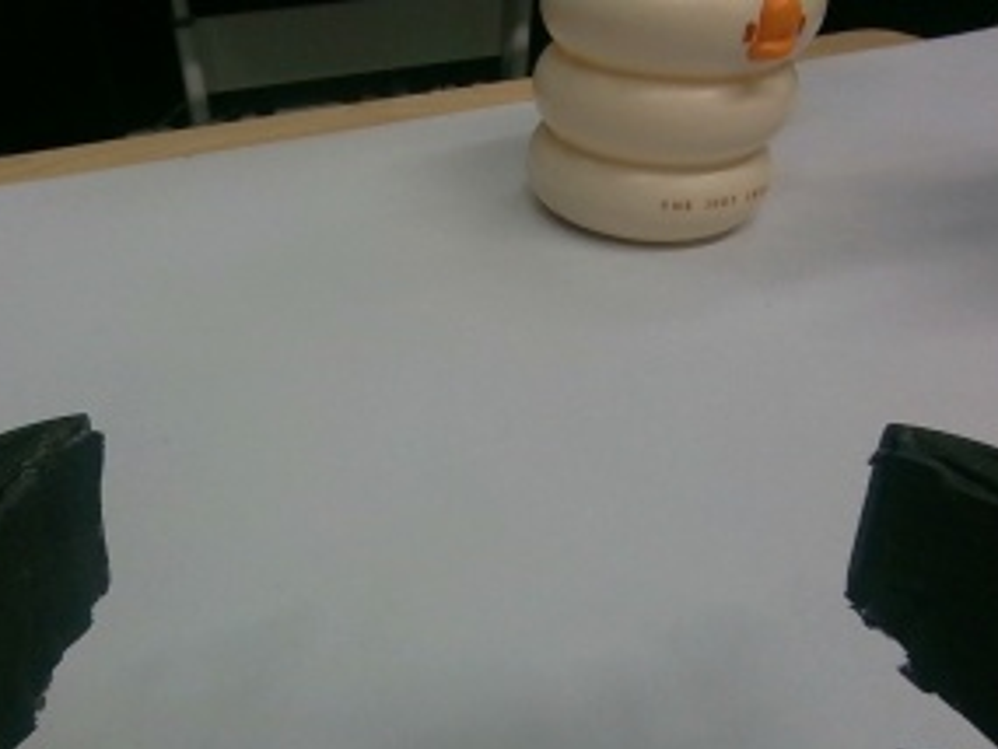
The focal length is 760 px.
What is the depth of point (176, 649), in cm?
17.4
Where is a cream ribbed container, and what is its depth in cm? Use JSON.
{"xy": [667, 78], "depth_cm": 26.9}
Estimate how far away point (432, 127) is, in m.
0.419
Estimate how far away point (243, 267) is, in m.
0.304
